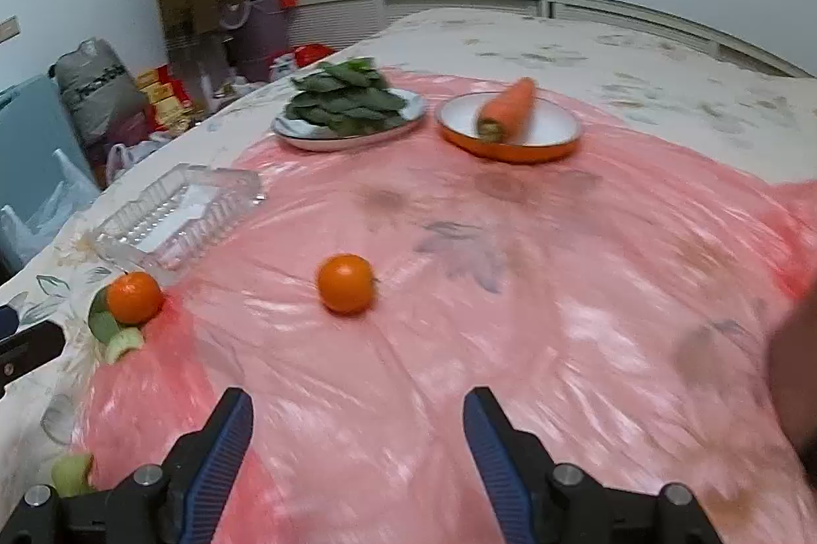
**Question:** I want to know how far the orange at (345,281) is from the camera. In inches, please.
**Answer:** 9.9 inches

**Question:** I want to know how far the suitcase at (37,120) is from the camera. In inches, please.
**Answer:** 36.3 inches

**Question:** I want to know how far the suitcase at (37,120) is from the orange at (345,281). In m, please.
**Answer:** 1.338 metres

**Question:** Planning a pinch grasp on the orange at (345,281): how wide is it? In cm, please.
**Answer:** 3.6 centimetres

